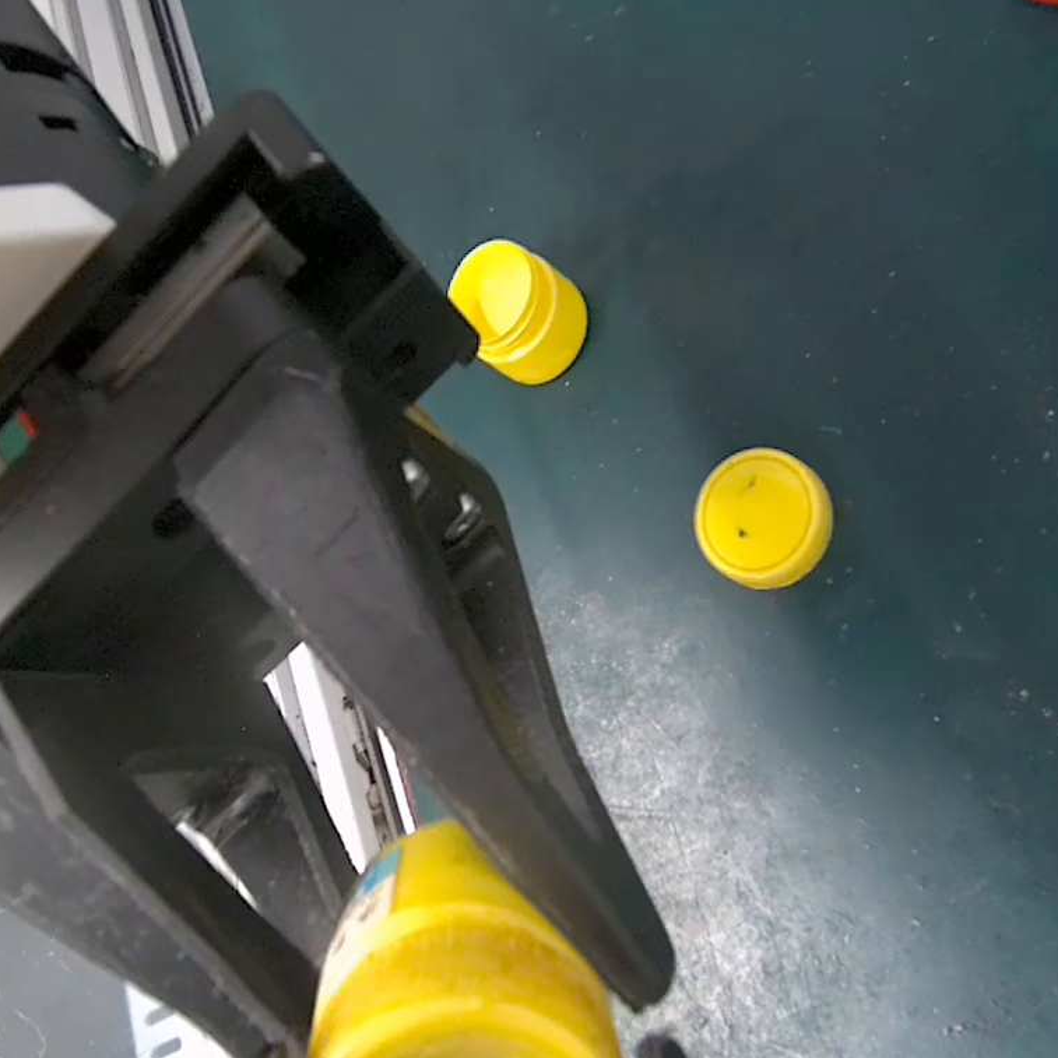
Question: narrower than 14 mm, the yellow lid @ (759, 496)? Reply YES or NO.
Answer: NO

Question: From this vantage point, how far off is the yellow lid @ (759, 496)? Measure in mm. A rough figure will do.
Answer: 245

